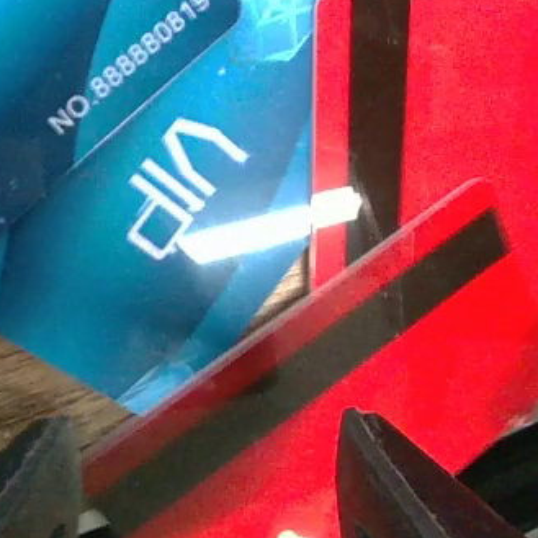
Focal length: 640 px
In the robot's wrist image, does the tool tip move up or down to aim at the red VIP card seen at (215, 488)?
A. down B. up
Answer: A
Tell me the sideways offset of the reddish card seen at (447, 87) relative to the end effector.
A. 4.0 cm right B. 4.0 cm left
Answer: A
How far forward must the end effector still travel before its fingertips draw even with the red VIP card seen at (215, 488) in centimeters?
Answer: 0.7 cm
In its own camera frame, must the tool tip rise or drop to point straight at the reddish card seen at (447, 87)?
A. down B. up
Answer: B
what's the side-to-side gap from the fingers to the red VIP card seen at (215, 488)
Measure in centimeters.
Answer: 0.1 cm right
